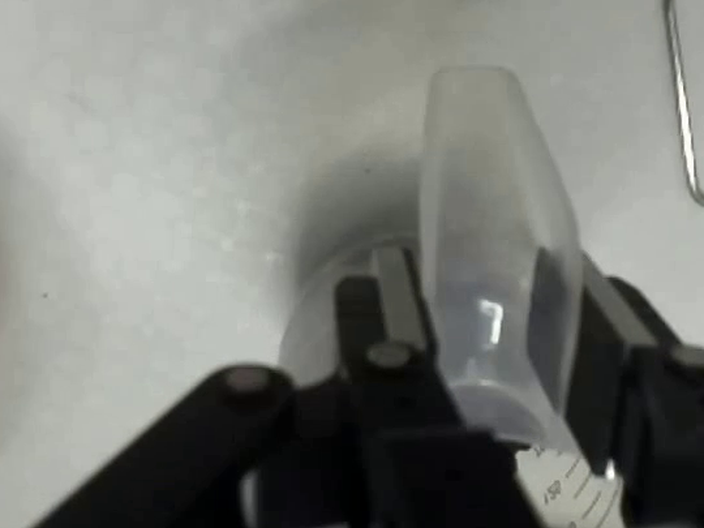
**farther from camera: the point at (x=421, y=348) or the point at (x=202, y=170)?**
point at (x=202, y=170)

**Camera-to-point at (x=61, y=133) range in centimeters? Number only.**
23.3

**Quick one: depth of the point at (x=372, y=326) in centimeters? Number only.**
14.3

